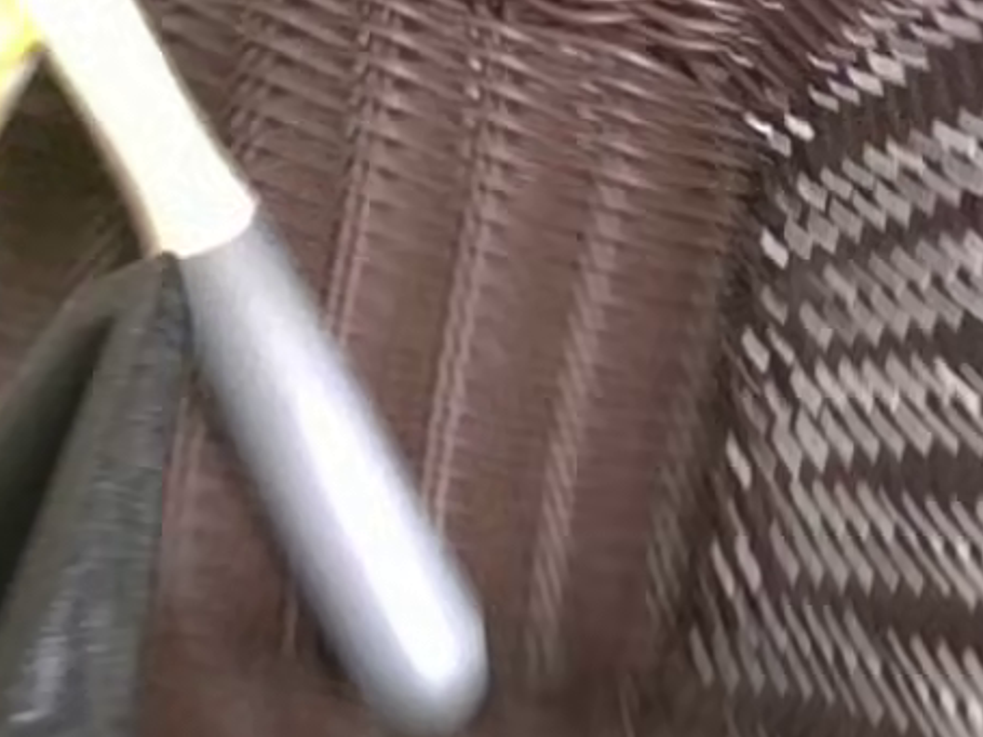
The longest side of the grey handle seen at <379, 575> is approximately 9 centimeters.
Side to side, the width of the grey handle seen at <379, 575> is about 2 centimeters.
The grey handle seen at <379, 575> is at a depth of 23 centimeters.
